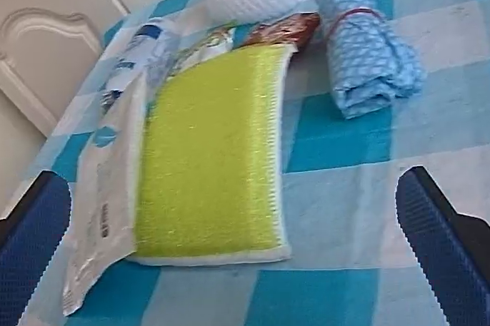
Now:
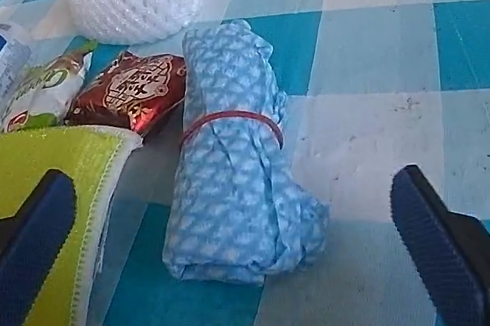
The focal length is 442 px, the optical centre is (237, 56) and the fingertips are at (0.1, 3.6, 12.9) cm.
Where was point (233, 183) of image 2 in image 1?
[367, 39]
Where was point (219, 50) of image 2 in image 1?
out of view
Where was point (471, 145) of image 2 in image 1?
out of view
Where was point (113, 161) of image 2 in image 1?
[285, 58]
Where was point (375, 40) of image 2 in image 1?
out of view
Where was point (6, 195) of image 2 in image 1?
[205, 95]
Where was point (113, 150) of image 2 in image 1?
[282, 52]
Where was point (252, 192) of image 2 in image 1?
[379, 42]
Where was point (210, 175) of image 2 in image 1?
[352, 39]
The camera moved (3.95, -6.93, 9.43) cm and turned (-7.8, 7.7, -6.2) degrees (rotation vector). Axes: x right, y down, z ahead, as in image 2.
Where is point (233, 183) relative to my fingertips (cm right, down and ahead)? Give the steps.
Same point in image 1: (367, 39)
Lens distortion: small
With the camera's turn undone = (367, 39) rotated by (7.8, -7.7, 6.2) degrees = (310, -10)
Parallax in y = -10 - 183 = -193 px
Pixels from centre = -10 - 56 = -66 px
Depth = (focal length * move down - pixels from centre * move ahead) / parallax = (442 * (-6.93) - (-66) * 9.43) / (-193) = (-3063.06 - (-622.38)) / (-193) = -2440.68 / (-193) = 12.6 cm
Right of the camera ≈ -0.1 cm
Down from the camera ≈ 3.8 cm
From the fingertips = (right, down, depth) - fingertips = (-0.1, 3.8, 12.6) - (0.1, 3.6, 12.9) = (-0.2, 0.2, -0.3) cm
Between the fingers? yes
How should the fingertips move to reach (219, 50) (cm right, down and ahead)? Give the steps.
Same point in image 1: out of view, so can't triangulate
Depth ≈ 15.7 cm
Right of the camera = (x - centre x) * depth / focal length = (219 - 237) * 15.7 / 442 = -0.6 cm
Down from the camera = (y - centre y) * depth / focal length = (50 - 56) * 15.7 / 442 = -0.2 cm
From the fingertips = (right, down, depth) - fingertips = (-0.6, -0.2, 15.7) - (0.1, 3.6, 12.9) = (-0.7, -3.8, 2.8) cm
Between the fingers? no
